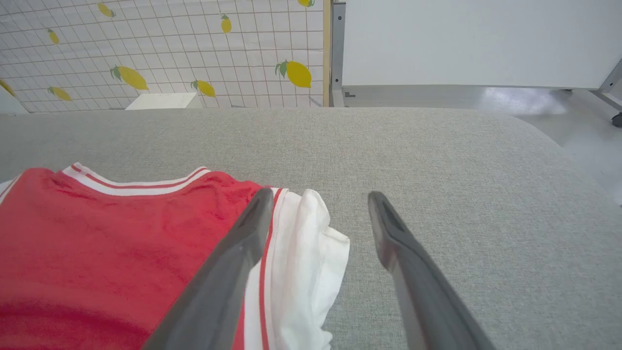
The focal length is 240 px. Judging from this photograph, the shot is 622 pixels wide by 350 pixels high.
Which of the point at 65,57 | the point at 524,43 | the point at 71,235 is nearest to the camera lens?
the point at 71,235

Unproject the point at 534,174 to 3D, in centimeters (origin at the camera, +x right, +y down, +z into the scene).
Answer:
(24.2, 0.1, 25.4)

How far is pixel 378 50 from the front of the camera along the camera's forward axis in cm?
91.6

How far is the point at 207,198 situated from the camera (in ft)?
0.694

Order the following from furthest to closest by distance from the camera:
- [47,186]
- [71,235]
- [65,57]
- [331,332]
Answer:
1. [65,57]
2. [47,186]
3. [71,235]
4. [331,332]

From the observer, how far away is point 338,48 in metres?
0.893

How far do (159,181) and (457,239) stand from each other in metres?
0.283

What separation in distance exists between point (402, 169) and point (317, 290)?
0.155 m

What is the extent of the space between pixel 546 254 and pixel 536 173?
0.110 meters

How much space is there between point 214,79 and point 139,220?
752 millimetres

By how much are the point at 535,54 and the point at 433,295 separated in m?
1.288

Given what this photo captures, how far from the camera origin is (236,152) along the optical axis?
27.5 centimetres

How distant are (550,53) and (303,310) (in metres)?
1.323

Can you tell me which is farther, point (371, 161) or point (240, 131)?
point (240, 131)

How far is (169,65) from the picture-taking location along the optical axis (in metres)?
0.795

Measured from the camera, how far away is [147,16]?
687mm

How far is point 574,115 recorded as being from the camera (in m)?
0.926

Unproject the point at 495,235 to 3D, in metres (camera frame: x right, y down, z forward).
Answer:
(0.155, 0.052, 0.199)

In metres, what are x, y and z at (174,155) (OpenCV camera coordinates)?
(-0.158, -0.020, 0.272)

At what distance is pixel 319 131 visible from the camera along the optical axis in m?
0.308

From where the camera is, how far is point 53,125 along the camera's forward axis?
13.23 inches

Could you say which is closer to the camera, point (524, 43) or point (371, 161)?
point (371, 161)

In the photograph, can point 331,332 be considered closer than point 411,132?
Yes
